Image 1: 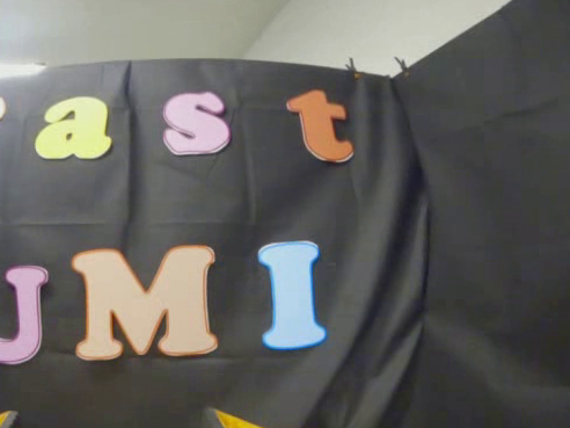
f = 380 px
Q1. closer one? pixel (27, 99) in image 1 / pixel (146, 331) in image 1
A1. pixel (146, 331) in image 1

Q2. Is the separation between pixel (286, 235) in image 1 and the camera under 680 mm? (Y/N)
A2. N

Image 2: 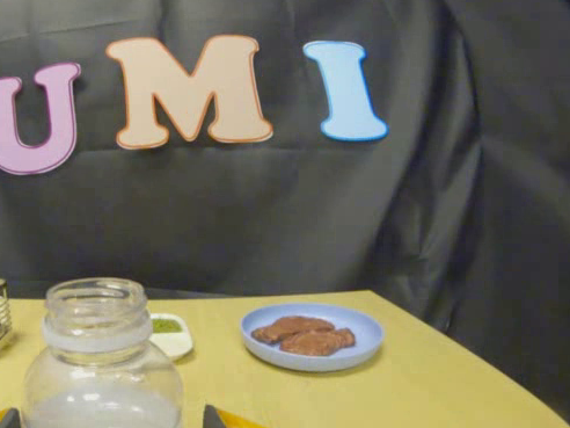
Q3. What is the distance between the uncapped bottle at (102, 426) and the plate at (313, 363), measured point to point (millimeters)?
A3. roughly 327 mm

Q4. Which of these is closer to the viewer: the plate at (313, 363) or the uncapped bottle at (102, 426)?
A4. the uncapped bottle

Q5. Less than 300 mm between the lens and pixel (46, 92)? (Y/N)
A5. N

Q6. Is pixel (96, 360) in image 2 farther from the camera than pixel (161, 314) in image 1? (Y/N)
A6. N

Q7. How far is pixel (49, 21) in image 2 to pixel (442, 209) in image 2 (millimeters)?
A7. roughly 1071 mm

